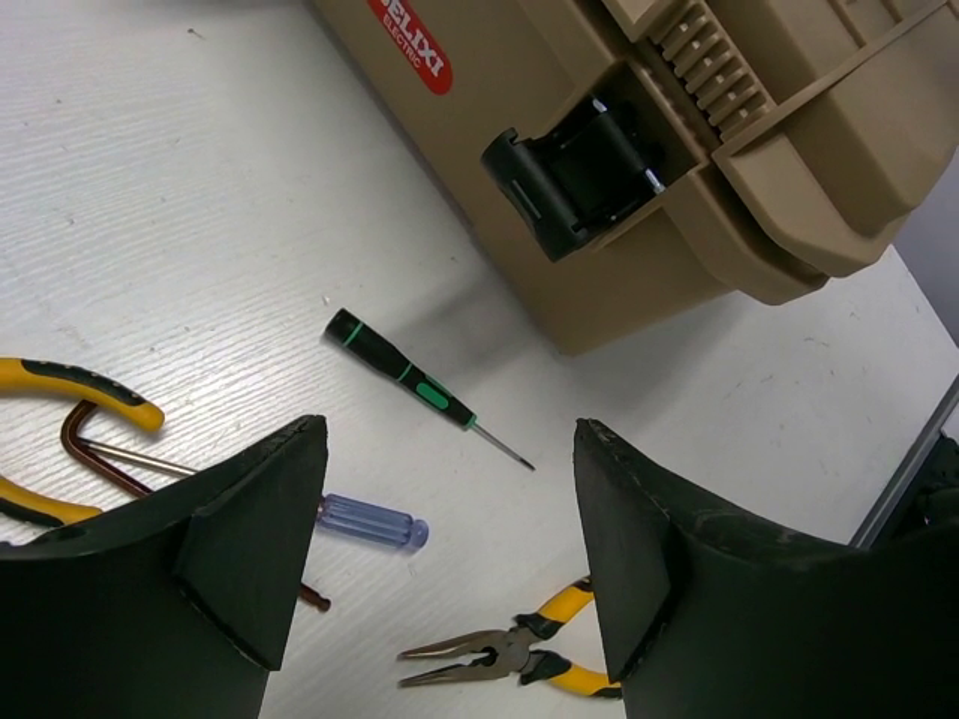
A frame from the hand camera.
(1) If the copper-brown L-shaped hex key located at [71, 441] tows the black latch behind it, which way is the pair heading in the image, right or left?
Solution: left
(2) A vertical line sweeps across the photo from left to right. Which does it reach last, the copper-brown L-shaped hex key located at [71, 441] or the black latch?
Solution: the black latch
